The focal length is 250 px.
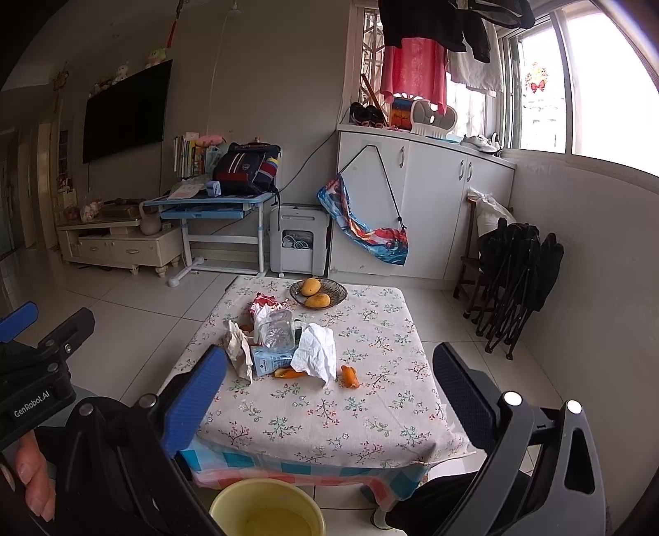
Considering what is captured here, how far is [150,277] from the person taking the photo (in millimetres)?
1518

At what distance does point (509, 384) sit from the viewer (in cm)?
88.3

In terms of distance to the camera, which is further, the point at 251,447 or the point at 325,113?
the point at 325,113

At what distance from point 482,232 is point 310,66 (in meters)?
1.540

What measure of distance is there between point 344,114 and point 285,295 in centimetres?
140.1

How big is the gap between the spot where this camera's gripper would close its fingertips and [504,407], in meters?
0.089

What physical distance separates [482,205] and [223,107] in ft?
6.034

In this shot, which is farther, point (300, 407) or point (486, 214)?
point (486, 214)

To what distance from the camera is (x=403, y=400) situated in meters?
0.380

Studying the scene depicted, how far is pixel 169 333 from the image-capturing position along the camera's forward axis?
41.89 inches

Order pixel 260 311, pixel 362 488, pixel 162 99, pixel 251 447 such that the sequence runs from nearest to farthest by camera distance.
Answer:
pixel 251 447, pixel 260 311, pixel 362 488, pixel 162 99

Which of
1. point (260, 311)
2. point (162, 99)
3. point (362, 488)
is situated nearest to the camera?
point (260, 311)

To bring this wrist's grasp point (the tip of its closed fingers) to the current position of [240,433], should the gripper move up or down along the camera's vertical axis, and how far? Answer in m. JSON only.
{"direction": "down", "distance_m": 0.195}

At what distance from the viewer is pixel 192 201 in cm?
116.1

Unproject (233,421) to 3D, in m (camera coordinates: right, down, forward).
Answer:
(-0.145, 0.219, 0.318)

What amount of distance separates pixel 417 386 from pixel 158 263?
173.0 cm

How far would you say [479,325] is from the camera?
1240mm

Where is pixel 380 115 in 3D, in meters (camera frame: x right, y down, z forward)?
(0.345, -1.093, 1.441)

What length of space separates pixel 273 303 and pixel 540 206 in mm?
1530

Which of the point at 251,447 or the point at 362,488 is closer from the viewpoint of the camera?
the point at 251,447

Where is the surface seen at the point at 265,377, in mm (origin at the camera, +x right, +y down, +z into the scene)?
(-113, 179, 415)

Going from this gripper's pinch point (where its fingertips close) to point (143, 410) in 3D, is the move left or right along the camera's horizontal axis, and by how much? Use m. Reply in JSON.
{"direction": "left", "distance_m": 0.061}

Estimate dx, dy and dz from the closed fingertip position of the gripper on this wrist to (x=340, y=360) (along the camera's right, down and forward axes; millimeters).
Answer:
(21, 126, 343)

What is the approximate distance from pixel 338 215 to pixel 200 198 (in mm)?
775

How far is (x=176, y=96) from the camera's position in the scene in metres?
1.267

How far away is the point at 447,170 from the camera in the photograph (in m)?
1.320

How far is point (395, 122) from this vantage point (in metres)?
1.522
